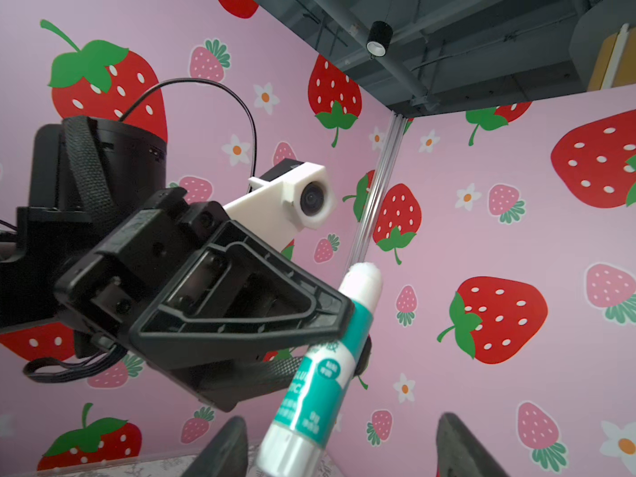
How much left-right adjustment before the fingers are lined up with the glue stick at [320, 371]?
About 1 cm to the left, I think.
camera to the glue stick at [320, 371] distance pls
12 cm, roughly.
